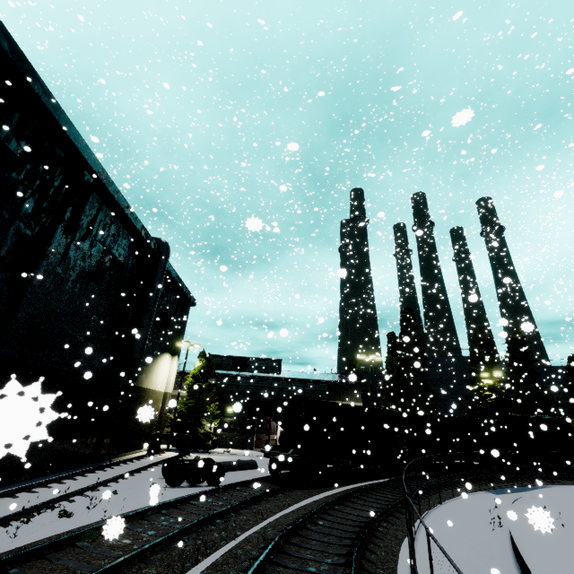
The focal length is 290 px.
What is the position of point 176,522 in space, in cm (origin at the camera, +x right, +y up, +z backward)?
(-356, -757, -923)

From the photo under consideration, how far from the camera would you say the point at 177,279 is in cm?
2858

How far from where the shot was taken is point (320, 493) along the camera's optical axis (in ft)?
47.8

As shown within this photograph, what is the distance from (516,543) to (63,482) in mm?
17751

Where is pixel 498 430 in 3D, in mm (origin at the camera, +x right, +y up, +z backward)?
(21009, -14229, -28547)

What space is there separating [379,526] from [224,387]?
2594 centimetres

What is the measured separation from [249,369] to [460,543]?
30.0m

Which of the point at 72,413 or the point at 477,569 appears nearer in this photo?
the point at 477,569

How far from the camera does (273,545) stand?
7.54m

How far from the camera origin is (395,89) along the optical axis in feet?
24.6

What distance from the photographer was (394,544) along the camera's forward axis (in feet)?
29.1

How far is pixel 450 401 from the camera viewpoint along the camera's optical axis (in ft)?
135

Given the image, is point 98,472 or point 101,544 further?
point 98,472

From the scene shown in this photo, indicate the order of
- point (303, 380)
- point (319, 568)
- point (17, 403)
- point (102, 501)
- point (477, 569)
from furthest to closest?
point (303, 380) → point (102, 501) → point (477, 569) → point (319, 568) → point (17, 403)

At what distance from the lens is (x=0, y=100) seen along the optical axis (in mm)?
7652

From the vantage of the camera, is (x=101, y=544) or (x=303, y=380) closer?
(x=101, y=544)

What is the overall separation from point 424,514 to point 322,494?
15.4 ft

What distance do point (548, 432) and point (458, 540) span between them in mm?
28961

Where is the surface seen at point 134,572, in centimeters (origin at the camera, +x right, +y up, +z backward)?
(-331, -618, -621)

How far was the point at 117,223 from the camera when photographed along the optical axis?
1975 centimetres

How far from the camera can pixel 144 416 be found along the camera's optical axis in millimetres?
2861

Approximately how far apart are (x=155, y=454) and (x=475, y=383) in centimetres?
3737

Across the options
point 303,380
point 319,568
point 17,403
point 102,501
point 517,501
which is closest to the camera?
point 17,403
